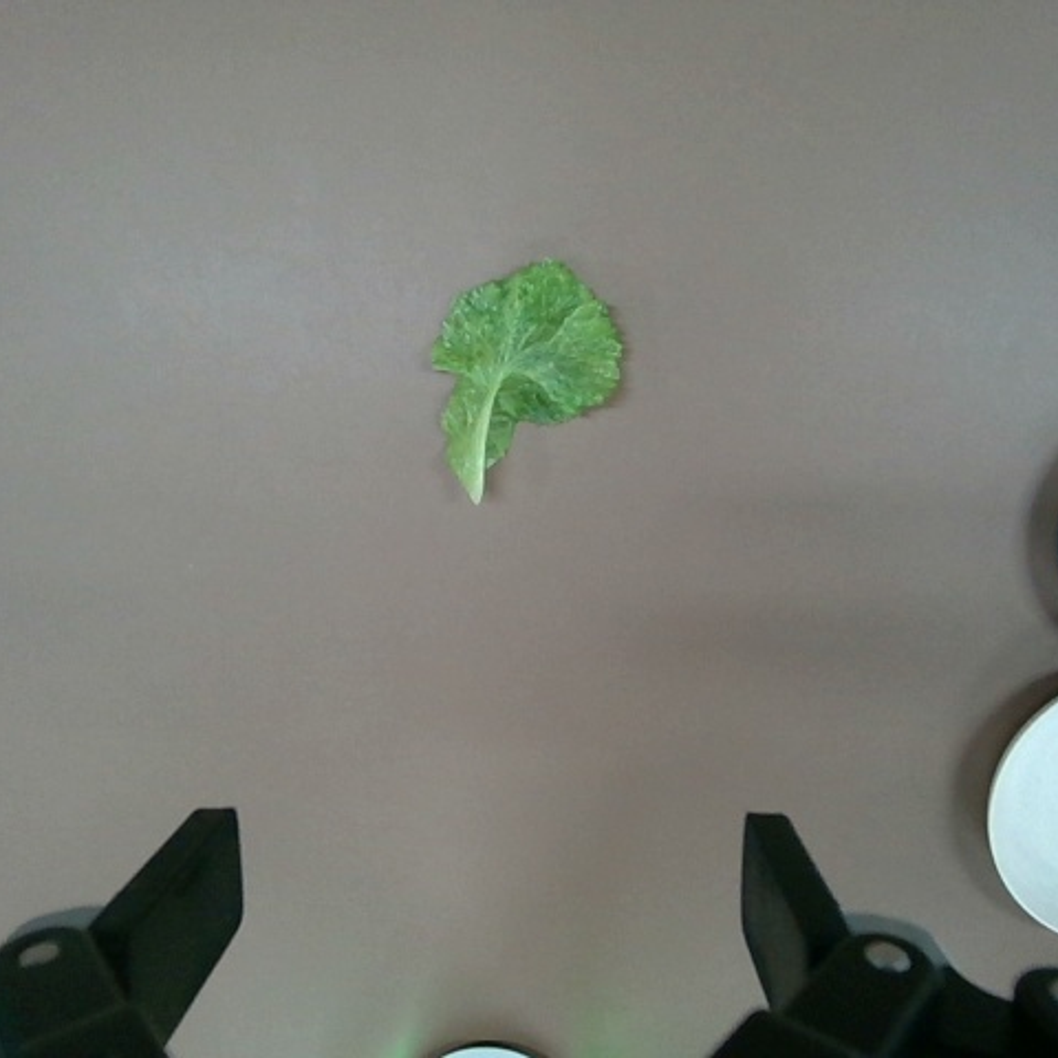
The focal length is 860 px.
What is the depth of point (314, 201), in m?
0.60
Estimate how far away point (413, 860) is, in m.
0.69
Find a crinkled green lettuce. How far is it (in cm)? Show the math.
Location: (530, 342)
Edge pixels: (444, 418), (596, 297)
Apparent span = √((596 − 444)² + (418 − 297)²) = 194 px
Real span ≈ 13.7 cm
Depth = focal length × real span ÷ apparent span = 860 × 13.7 ÷ 194 = 60.7 cm
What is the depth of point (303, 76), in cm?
58.3
